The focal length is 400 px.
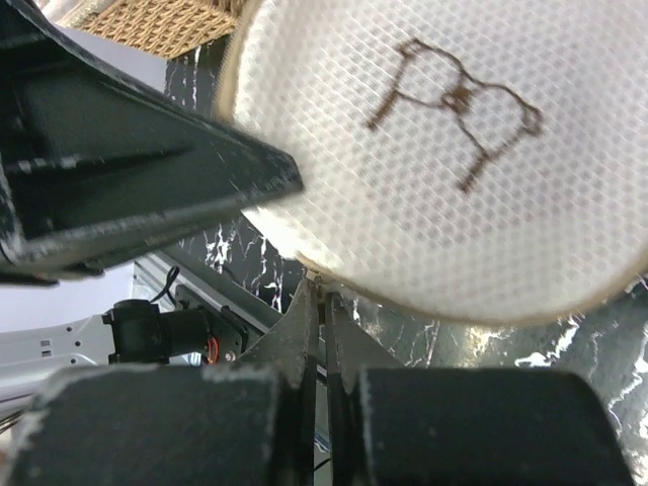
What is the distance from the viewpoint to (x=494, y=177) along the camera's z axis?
0.447ft

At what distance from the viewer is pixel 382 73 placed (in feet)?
0.45

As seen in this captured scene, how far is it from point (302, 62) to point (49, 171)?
0.09 meters

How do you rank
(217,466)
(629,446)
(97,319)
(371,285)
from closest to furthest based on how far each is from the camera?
1. (217,466)
2. (371,285)
3. (629,446)
4. (97,319)

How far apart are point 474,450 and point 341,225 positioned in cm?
10.7

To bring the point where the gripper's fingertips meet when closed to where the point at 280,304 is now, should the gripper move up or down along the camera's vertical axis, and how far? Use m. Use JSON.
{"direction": "down", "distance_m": 0.047}

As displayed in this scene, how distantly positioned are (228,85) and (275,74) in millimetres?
16

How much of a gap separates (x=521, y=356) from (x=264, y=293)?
30.0 cm

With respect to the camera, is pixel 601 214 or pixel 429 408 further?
pixel 601 214

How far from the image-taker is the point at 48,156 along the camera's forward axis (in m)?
0.12

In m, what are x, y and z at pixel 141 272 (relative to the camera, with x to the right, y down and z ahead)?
(-0.364, 0.050, 0.769)

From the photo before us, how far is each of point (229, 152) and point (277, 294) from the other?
1.151ft

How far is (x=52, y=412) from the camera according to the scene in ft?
0.10

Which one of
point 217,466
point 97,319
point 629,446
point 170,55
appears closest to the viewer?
point 217,466

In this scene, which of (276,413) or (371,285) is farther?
(371,285)

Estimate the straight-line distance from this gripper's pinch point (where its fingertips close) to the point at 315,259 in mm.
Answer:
23

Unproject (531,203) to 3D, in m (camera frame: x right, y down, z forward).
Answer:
(0.070, -0.015, 0.136)

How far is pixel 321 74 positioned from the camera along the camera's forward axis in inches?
5.40

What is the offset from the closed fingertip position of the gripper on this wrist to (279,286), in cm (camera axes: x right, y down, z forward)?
(-5.4, 2.6, 31.3)

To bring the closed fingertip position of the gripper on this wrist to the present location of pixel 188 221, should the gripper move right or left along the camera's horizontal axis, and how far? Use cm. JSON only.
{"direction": "left", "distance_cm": 4.0}

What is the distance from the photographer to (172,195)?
0.12 m

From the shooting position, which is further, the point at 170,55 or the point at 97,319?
the point at 170,55

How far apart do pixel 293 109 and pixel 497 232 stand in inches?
3.21

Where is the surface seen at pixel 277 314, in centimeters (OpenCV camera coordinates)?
(-5.9, 7.9, 46.8)

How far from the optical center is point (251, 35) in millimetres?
131

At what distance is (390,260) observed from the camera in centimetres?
13.4

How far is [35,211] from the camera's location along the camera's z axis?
0.345 ft
